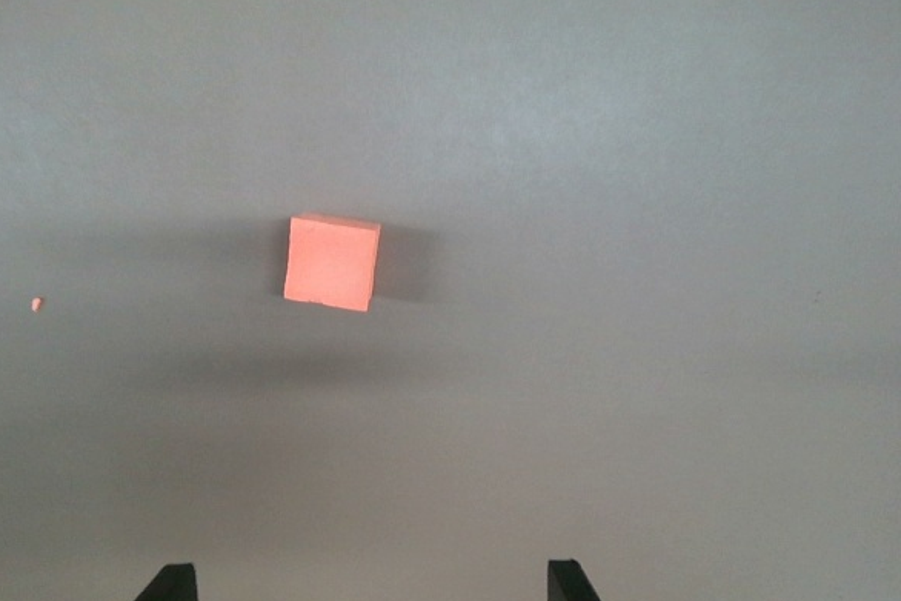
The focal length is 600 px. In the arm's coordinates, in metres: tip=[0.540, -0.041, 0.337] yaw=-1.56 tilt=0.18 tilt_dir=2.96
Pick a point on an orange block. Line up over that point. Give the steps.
Orange block: pixel (332, 263)
Spot straight below the gripper: (410, 306)
Gap right in the image ≈ -0.054 m
Gap up in the image ≈ 0.044 m
Image right, in the arm's axes = (cos(yaw), sin(yaw)) = (cos(-1.56), sin(-1.56)) = (0.011, -1.000)
Image up, in the arm's axes = (-sin(yaw), cos(yaw)) = (1.000, 0.011)
Move = gap right · image right + gap up · image up = -0.054 · (0.011, -1.000) + 0.044 · (1.000, 0.011) = (0.043, 0.054) m
Goal = tip + move = (0.540, -0.041) + (0.043, 0.054) = (0.583, 0.013) m
Distance to move = √(0.043² + 0.054²) = 0.069 m
Lined up to begin with (within 0.02 m)? 0.069 ≥ 0.02, so no
